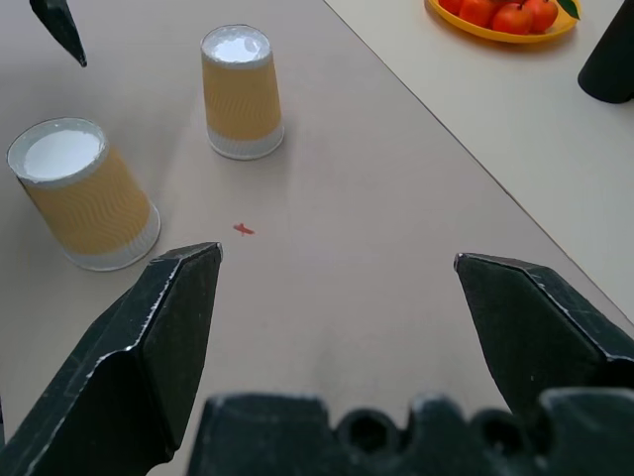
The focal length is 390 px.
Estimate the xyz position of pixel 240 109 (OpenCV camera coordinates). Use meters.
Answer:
(-0.054, -0.096, 0.298)

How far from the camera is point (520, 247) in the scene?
30.2 cm

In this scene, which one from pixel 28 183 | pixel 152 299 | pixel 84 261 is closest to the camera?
pixel 152 299

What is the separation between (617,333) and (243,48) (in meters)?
0.288

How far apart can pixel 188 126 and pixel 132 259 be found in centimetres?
14.0

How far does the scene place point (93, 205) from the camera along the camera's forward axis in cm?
23.1

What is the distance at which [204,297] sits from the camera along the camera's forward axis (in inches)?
3.44

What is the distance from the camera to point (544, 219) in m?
0.318

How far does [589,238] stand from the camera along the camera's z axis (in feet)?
1.016

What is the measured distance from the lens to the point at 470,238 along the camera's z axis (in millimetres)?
304

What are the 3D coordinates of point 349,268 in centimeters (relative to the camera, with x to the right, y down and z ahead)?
(2.7, 2.3, 28.4)

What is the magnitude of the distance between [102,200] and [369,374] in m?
0.194

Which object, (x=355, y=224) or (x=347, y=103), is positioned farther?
(x=347, y=103)

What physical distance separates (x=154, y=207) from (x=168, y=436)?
25.0cm

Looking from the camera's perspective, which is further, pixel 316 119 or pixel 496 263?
pixel 316 119

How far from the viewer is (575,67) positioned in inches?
17.40

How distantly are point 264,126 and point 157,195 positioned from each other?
0.331 ft

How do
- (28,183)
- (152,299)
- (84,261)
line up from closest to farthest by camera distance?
(152,299), (28,183), (84,261)

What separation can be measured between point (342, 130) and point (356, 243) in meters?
0.124

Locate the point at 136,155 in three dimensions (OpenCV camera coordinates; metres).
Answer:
(-0.148, -0.068, 0.328)

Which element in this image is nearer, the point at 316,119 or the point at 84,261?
the point at 84,261

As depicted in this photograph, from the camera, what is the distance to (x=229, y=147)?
1.064 ft

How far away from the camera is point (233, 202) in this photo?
1.015 ft
